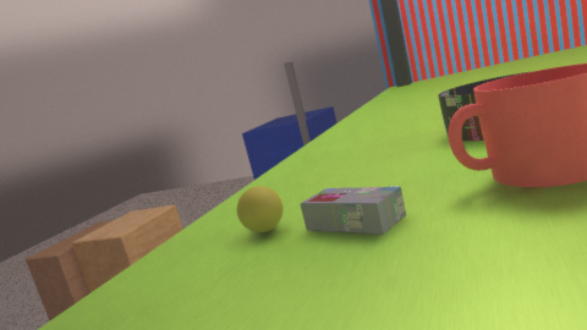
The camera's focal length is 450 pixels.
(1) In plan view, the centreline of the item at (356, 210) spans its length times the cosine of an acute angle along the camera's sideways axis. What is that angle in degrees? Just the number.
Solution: 41
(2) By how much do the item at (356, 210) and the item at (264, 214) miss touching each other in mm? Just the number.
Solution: 24
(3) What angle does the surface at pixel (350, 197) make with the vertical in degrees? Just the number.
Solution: 89
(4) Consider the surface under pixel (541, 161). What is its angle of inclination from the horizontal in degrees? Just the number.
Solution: 85
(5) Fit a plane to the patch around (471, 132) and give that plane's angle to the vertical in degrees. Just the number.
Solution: 5
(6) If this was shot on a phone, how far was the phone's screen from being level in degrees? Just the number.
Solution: 79
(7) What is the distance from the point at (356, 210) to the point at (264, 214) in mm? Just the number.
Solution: 83
